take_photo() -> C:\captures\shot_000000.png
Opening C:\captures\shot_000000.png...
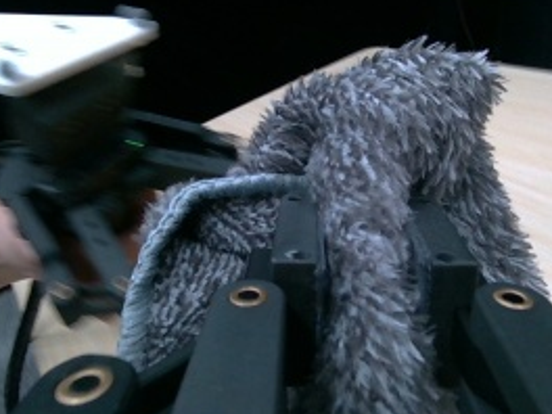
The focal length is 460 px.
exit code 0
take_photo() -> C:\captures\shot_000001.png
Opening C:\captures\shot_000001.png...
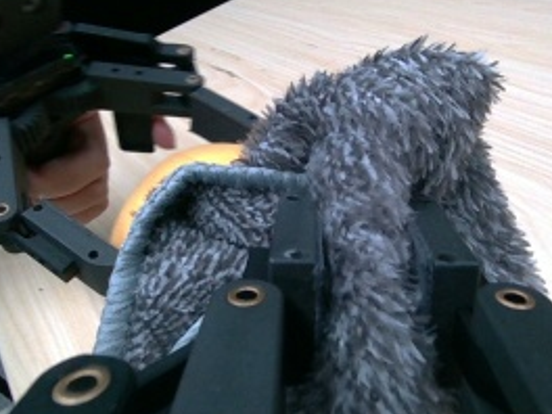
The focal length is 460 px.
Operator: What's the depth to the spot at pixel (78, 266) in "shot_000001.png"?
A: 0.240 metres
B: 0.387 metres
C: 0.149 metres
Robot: C
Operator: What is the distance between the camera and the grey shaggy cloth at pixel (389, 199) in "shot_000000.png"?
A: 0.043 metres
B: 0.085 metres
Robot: B
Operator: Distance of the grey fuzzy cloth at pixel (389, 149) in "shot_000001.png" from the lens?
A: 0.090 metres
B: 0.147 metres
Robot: A
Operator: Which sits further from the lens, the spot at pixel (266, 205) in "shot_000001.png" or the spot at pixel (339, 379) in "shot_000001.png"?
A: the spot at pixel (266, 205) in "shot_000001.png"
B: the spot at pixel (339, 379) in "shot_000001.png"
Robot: A
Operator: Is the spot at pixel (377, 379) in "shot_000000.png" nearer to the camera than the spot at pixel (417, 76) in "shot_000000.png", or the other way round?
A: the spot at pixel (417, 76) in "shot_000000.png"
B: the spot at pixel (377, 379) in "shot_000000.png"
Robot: B
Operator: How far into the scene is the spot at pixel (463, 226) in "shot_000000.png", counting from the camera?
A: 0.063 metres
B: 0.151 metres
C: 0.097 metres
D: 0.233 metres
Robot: C
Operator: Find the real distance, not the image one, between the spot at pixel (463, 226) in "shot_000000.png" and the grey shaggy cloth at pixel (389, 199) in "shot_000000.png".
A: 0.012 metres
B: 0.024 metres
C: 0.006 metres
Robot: B
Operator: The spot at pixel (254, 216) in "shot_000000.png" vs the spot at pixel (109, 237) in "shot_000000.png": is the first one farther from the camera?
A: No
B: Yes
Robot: A
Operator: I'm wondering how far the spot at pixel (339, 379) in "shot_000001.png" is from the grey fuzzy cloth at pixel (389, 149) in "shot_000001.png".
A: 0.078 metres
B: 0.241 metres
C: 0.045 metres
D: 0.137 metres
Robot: C
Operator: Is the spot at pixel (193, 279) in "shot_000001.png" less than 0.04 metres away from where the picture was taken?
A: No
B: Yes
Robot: A
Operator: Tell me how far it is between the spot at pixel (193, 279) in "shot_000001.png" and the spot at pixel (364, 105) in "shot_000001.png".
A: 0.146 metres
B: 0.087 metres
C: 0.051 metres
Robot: C
